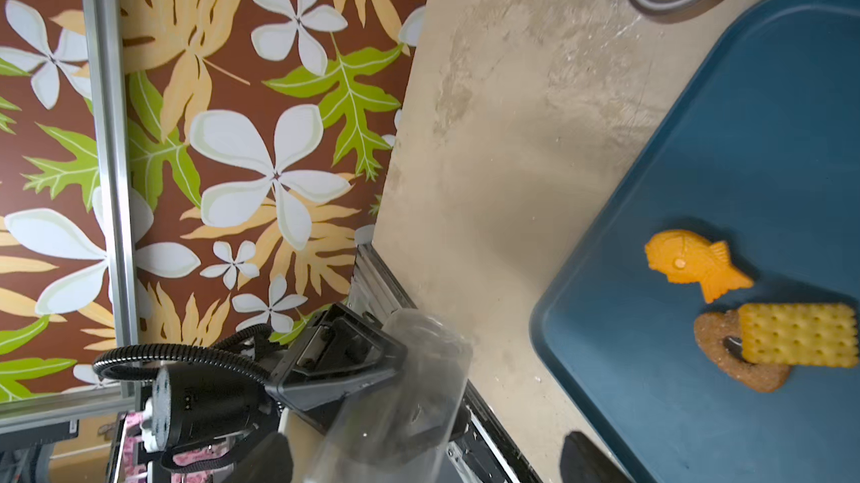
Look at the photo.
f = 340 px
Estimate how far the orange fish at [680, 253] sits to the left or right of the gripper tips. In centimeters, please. right 18.1 centimeters
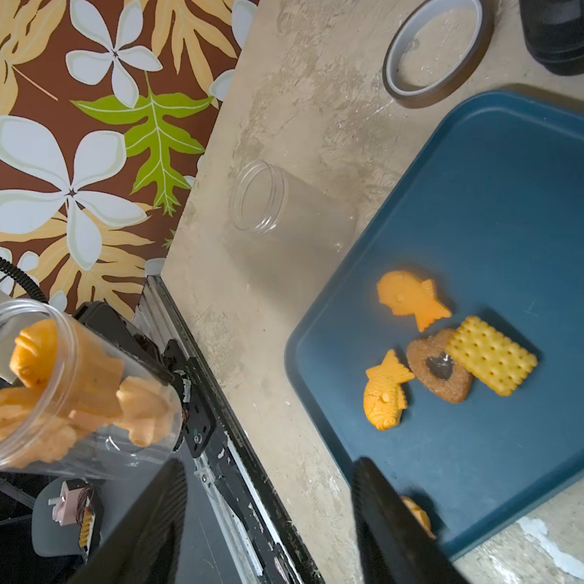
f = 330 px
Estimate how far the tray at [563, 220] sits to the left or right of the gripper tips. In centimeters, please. right 19.8 centimeters
